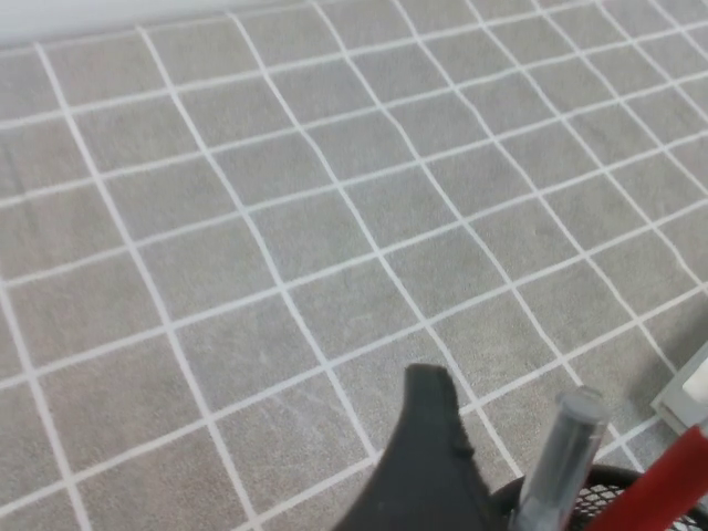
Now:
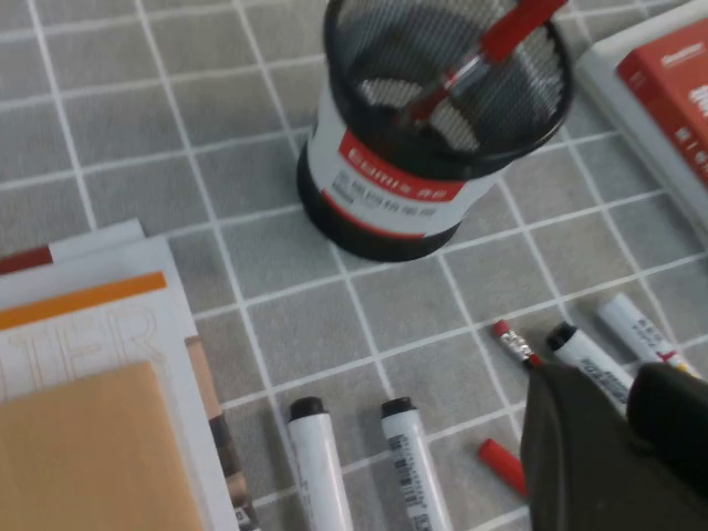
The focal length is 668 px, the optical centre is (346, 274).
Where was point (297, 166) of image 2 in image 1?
out of view
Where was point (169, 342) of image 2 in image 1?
out of view
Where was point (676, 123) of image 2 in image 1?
out of view
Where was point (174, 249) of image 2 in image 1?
out of view
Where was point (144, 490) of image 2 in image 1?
out of view
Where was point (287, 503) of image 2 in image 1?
out of view
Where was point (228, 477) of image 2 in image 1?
out of view
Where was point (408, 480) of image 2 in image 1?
out of view
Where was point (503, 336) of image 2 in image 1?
out of view
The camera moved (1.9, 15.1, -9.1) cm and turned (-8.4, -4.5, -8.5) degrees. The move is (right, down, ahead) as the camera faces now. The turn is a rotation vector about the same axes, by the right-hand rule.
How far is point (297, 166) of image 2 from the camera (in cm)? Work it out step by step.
Same point in image 1: out of view, so can't triangulate
Depth by eye ≈ 32.0 cm
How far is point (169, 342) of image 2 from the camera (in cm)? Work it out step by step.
Same point in image 1: out of view, so can't triangulate
Depth by eye ≈ 25.0 cm
